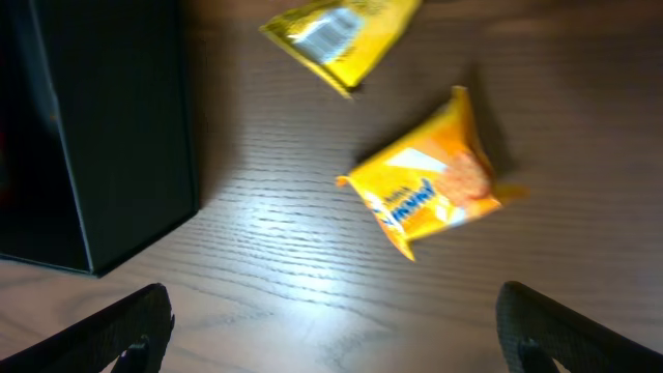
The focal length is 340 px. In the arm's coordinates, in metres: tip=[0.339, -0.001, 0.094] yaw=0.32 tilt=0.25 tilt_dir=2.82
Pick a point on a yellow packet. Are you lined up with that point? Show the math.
Yellow packet: pixel (337, 34)
Where the gripper would land: (361, 208)
Offset right in the picture ≈ -0.012 m
Offset up in the picture ≈ 0.082 m
Picture right, in the arm's axes = (cos(yaw), sin(yaw)) = (cos(0.32), sin(0.32)) = (0.949, 0.315)
Picture up, in the arm's axes = (-sin(yaw), cos(yaw)) = (-0.315, 0.949)
Move = offset right × picture right + offset up × picture up = -0.012 × (0.949, 0.315) + 0.082 × (-0.315, 0.949) = (-0.037, 0.074) m
New position = tip + move = (0.339, -0.001) + (-0.037, 0.074) = (0.302, 0.073) m
Distance to move = √((-0.037)² + 0.074²) = 0.083 m
Lined up (within 0.02 m)? 0.083 ≥ 0.02, so no
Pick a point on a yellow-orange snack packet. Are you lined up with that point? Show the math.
Yellow-orange snack packet: pixel (425, 185)
Where the gripper would land: (361, 208)
Offset right in the picture ≈ 0.030 m
Offset up in the picture ≈ 0.015 m
Picture right, in the arm's axes = (cos(yaw), sin(yaw)) = (cos(0.32), sin(0.32)) = (0.949, 0.315)
Picture up, in the arm's axes = (-sin(yaw), cos(yaw)) = (-0.315, 0.949)
Move = offset right × picture right + offset up × picture up = 0.030 × (0.949, 0.315) + 0.015 × (-0.315, 0.949) = (0.024, 0.024) m
New position = tip + move = (0.339, -0.001) + (0.024, 0.024) = (0.363, 0.023) m
Distance to move = √(0.024² + 0.024²) = 0.034 m
Lined up (within 0.02 m)? 0.034 ≥ 0.02, so no
